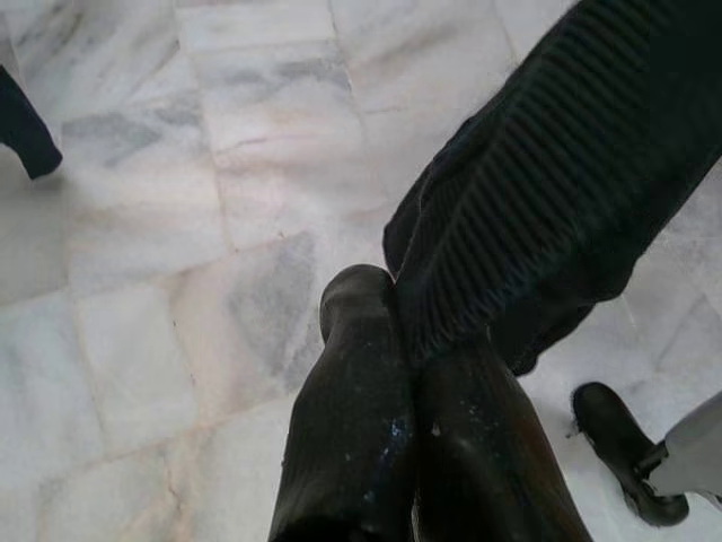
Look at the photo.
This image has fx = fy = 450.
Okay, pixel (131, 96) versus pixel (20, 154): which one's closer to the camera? Pixel (20, 154)
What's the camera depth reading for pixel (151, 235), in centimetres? ~72.5 cm
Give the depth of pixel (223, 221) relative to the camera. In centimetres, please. ~72.6 cm
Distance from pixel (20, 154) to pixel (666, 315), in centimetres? ~97.1 cm
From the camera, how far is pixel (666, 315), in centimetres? ~65.1 cm
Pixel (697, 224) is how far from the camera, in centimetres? ~69.7 cm
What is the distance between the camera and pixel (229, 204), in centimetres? ~73.5 cm
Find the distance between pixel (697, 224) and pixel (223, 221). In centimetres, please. ~74.9 cm
